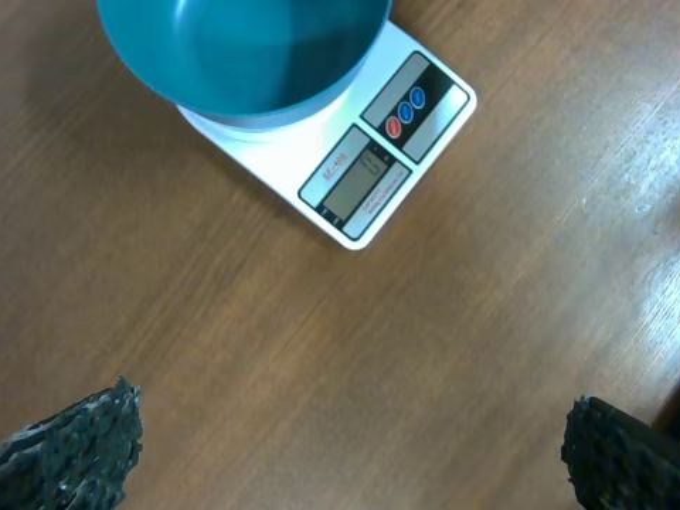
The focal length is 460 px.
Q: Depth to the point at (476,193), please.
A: Looks like 34.8 centimetres.
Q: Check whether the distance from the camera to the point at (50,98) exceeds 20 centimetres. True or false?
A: true
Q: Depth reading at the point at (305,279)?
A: 34.6 centimetres.
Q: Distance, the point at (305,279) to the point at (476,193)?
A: My estimate is 14.6 centimetres.
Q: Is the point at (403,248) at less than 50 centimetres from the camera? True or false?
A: true
